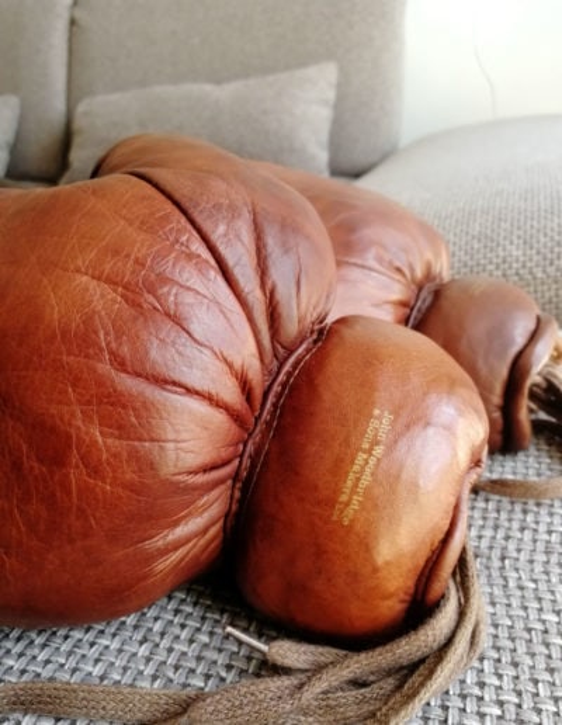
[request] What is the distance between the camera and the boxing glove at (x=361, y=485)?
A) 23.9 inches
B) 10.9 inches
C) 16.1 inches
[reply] C
